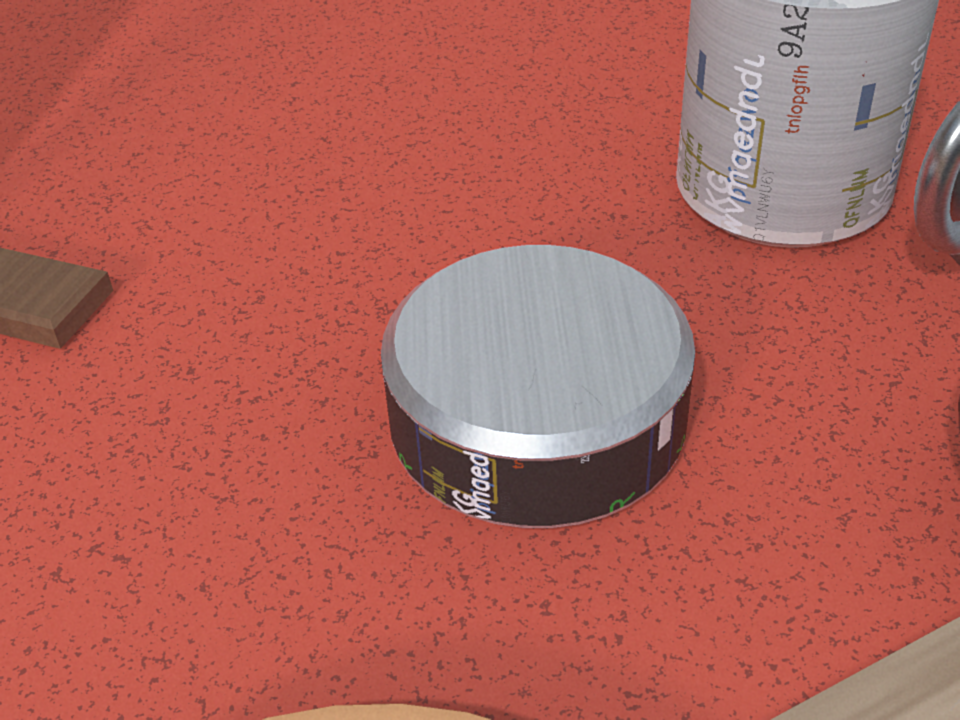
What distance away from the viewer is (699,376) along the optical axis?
367mm

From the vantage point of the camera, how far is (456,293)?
345 millimetres

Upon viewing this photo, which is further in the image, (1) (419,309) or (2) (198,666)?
(1) (419,309)

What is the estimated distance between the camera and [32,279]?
0.395 metres

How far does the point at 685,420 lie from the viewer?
0.333 meters

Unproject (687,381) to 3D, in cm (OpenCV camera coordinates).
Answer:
(5.4, 0.6, 32.1)

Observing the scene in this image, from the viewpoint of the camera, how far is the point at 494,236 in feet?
1.385

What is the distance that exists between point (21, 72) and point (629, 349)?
32.4 cm

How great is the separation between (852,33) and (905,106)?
0.042 meters

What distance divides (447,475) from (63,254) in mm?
183

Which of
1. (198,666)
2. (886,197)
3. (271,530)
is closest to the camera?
(198,666)

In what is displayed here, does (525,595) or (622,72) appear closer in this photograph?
(525,595)

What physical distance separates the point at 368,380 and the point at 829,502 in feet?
0.452

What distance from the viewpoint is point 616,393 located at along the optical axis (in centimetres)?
31.4

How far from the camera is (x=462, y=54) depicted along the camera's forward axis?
1.691 feet

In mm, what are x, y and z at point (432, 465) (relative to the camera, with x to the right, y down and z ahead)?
(-12, 28, 322)

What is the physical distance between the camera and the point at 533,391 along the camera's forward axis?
12.41 inches
